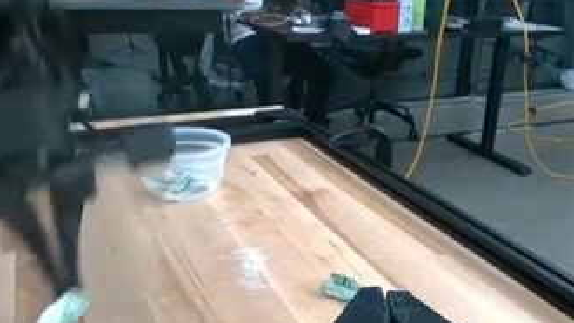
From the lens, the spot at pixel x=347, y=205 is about 585 mm away.
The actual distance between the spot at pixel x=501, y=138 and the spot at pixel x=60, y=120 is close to 3712 mm.
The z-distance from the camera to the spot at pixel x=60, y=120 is 331 mm.
